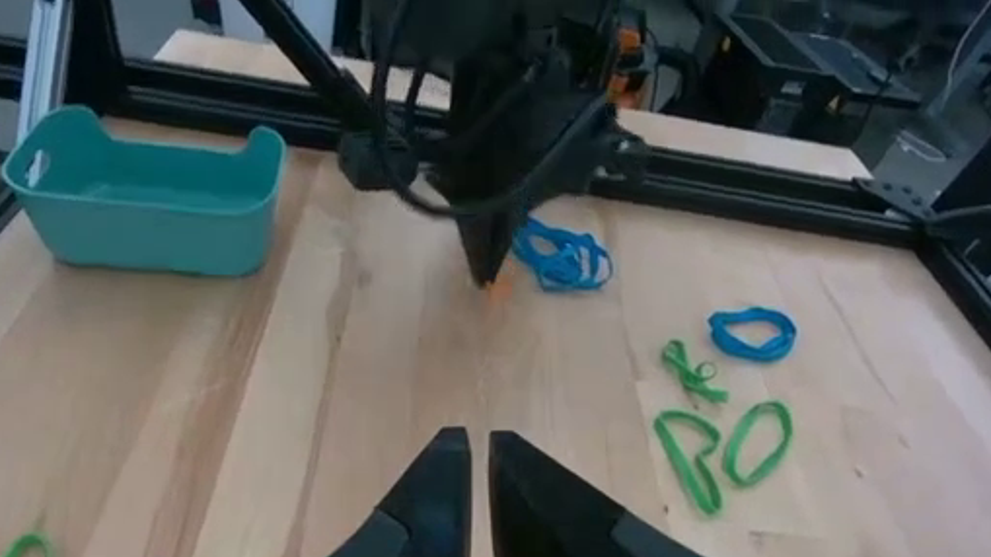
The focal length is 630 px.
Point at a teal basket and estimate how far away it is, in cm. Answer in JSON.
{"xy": [135, 205], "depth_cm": 35.1}
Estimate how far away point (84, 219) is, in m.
0.36
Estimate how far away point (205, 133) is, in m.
0.52
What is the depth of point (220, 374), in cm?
35.4
